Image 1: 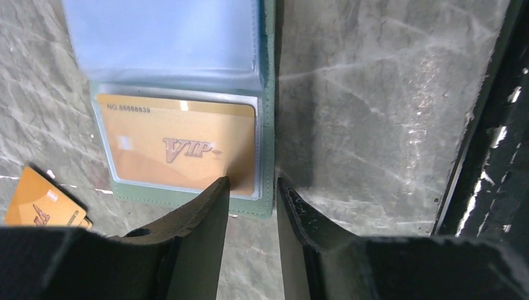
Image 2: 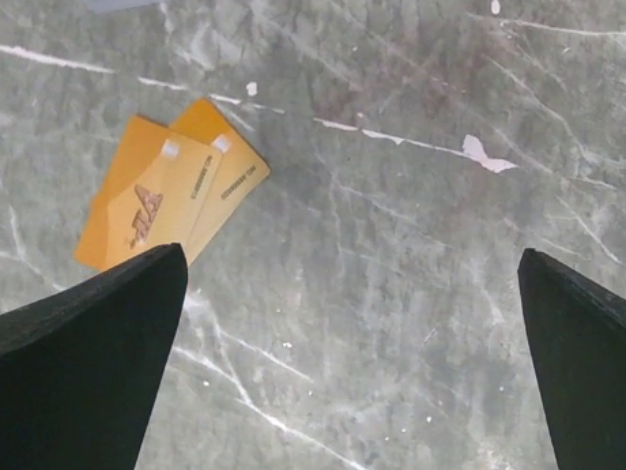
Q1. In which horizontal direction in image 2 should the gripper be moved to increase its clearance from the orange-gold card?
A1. right

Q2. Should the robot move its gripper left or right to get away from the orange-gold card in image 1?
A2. right

